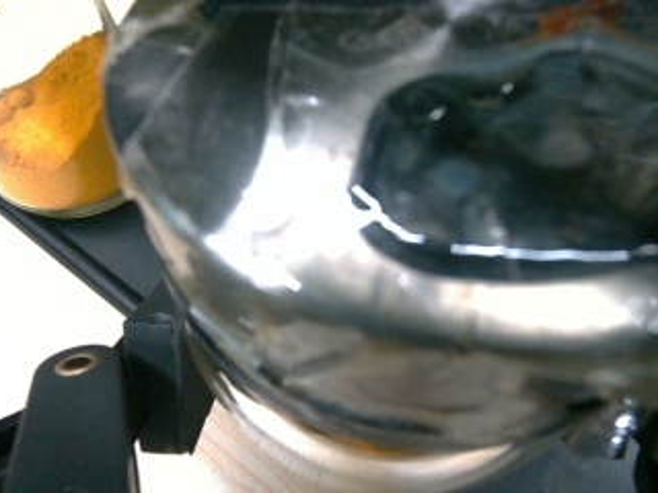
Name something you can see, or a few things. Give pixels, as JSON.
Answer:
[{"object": "clear jar", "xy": [426, 255]}]

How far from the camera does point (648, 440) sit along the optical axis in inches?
2.51

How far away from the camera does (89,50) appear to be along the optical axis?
13.1 centimetres

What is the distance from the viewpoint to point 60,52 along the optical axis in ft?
0.418

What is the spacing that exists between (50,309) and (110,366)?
13.0 centimetres

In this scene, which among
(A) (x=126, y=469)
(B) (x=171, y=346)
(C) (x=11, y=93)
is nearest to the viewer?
(A) (x=126, y=469)

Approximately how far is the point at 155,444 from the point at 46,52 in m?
0.115

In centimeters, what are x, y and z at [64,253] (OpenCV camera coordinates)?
(-10.2, 0.3, 17.1)

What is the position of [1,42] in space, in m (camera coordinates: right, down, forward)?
(-0.089, -0.056, 0.120)

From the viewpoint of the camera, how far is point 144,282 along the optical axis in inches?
6.65

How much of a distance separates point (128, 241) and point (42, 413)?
132 mm

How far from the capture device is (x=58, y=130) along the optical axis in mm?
144

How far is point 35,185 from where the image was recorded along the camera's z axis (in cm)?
15.9

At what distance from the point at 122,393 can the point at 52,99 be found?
115 mm

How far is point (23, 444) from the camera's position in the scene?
5.1 cm

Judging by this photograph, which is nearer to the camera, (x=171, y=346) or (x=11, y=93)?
(x=171, y=346)

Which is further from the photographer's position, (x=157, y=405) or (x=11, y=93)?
(x=11, y=93)

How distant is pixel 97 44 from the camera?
0.432 ft
